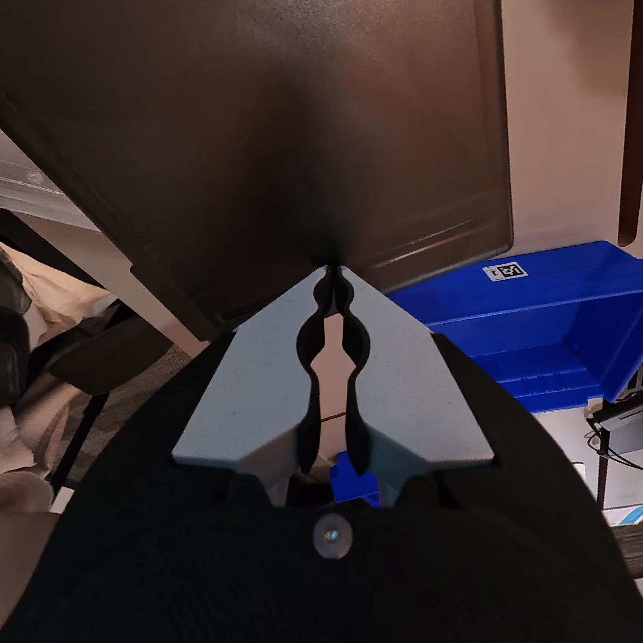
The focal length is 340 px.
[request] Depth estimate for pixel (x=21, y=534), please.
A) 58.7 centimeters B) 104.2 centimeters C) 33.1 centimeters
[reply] C)
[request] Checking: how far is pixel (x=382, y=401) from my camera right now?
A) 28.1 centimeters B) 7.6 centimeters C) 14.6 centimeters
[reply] B)
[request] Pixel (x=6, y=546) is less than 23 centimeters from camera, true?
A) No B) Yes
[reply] A)
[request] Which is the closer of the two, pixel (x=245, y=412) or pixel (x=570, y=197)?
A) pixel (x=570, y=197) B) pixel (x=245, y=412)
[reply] B)
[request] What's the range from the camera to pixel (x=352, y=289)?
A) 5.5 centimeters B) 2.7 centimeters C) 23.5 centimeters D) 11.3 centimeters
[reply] D)
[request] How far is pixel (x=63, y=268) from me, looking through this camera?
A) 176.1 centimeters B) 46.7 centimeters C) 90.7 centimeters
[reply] B)
